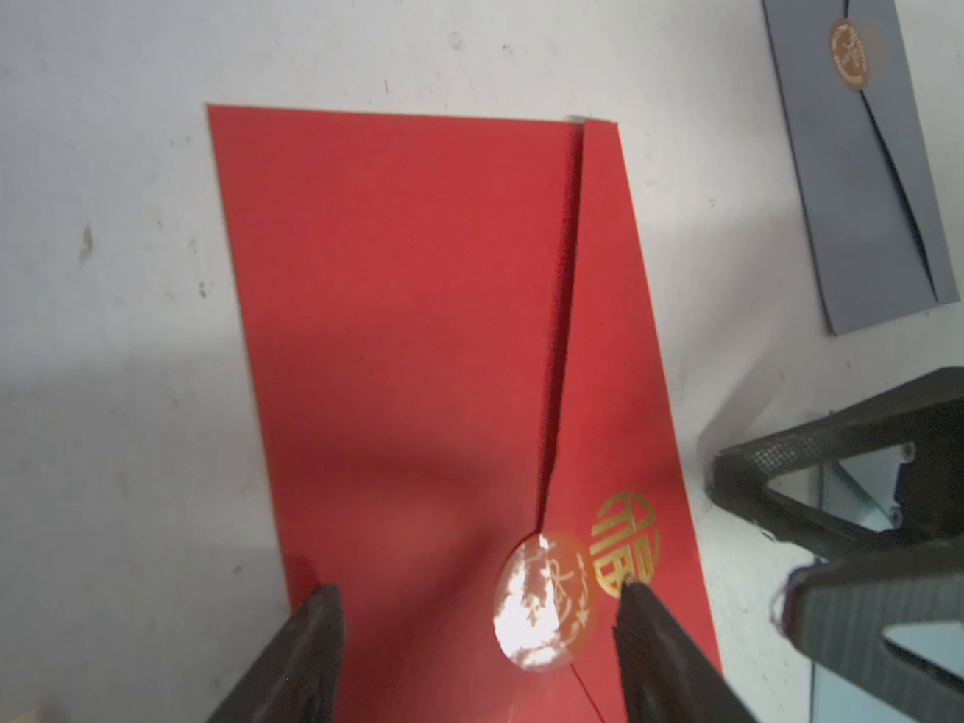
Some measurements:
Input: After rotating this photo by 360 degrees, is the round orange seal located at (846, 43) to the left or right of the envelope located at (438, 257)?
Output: right
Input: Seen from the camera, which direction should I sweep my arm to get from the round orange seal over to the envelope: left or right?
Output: left
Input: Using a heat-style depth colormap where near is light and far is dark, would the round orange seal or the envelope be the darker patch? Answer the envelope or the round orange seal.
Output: the round orange seal
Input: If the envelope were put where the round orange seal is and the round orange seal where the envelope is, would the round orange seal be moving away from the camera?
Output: no
